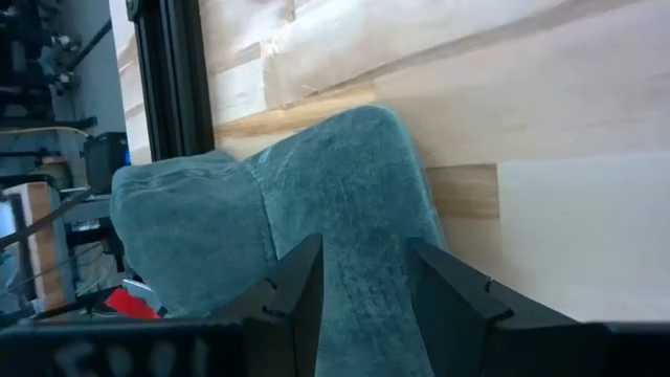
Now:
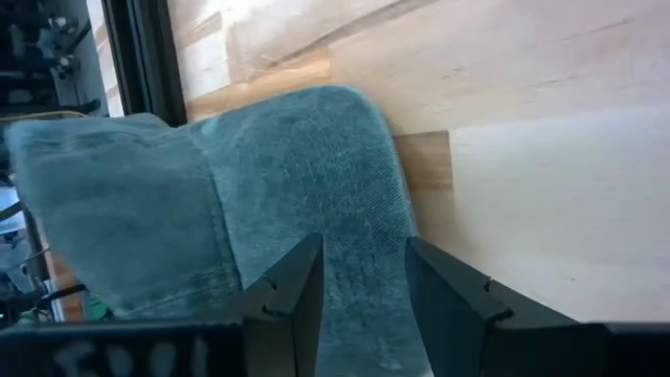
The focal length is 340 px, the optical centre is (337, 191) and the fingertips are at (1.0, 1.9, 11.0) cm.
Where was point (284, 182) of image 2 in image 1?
[320, 200]
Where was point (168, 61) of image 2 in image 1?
[200, 87]
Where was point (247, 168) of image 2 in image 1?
[290, 190]
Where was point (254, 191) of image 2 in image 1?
[296, 211]
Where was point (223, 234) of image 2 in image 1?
[271, 252]
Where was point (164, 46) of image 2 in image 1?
[198, 73]
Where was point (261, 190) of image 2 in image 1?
[301, 209]
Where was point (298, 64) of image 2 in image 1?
[341, 95]
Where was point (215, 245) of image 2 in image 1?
[265, 263]
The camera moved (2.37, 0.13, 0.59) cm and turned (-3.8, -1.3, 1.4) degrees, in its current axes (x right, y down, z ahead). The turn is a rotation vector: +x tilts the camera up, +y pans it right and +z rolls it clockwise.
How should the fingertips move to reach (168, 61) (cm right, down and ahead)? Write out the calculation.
In image 1: (200, 87)
Lens distortion: small
Corrected for the turn = (200, 87) rotated by (3.8, 1.3, -1.4) degrees = (203, 66)
Disparity in x = 203 − 168 = 35 px
Pixels from centre = 203 − 337 = -134 px
Depth = (focal length × move right − pixels from centre × move ahead) ÷ disparity = (340 × 2.37 − (-134) × 0.59) ÷ 35 = (805.8 − (-79.06)) ÷ 35 = 884.86 ÷ 35 = 25.3 cm
Right of the camera ≈ -12.8 cm
Down from the camera ≈ -9.8 cm
Offset = (right, down, depth) − fingertips = (-12.8, -9.8, 25.3) − (1.0, 1.9, 11.0) = (-13.8, -11.7, 14.3) cm
Between the fingers? no
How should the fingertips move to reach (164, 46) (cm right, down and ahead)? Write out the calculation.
In image 1: (198, 73)
Lens distortion: small
Corrected for the turn = (198, 73) rotated by (3.8, 1.3, -1.4) degrees = (200, 52)
Disparity in x = 200 − 164 = 36 px
Pixels from centre = 200 − 337 = -137 px
Depth = (focal length × move right − pixels from centre × move ahead) ÷ disparity = (340 × 2.37 − (-137) × 0.59) ÷ 36 = (805.8 − (-80.83)) ÷ 36 = 886.63 ÷ 36 = 24.6 cm
Right of the camera ≈ -12.7 cm
Down from the camera ≈ -10.6 cm
Offset = (right, down, depth) − fingertips = (-12.7, -10.6, 24.6) − (1.0, 1.9, 11.0) = (-13.7, -12.5, 13.6) cm
Between the fingers? no
